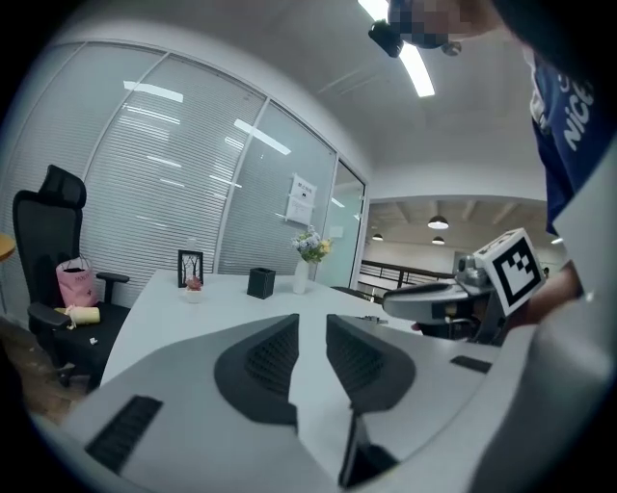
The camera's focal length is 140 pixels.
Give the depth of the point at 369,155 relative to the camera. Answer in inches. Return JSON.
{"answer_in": 94.5}

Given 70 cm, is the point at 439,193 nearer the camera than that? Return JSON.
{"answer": false}

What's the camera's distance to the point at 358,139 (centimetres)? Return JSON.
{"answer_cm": 210.1}

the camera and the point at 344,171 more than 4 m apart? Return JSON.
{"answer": false}

